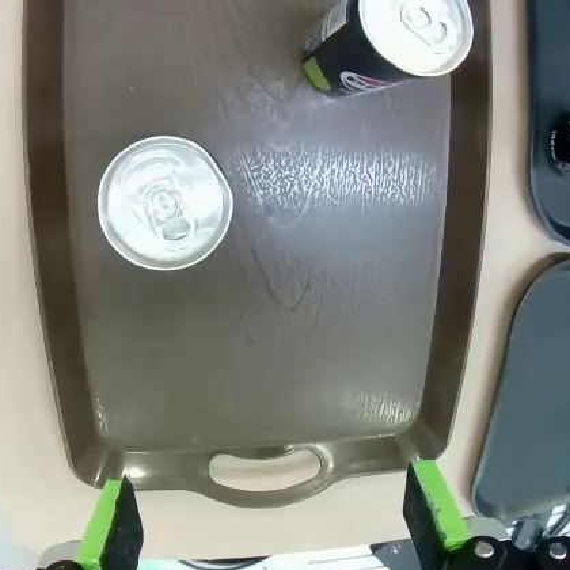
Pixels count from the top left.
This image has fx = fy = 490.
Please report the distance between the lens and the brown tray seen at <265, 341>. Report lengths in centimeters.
Around 33.5 centimeters.
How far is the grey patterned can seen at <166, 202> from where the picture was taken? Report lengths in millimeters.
Around 181 millimeters.
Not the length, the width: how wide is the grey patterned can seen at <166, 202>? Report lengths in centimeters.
Around 5.2 centimeters.
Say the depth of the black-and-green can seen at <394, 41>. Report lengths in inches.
Around 6.5 inches.
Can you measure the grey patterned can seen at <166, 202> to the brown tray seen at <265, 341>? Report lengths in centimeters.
Around 16.9 centimeters.
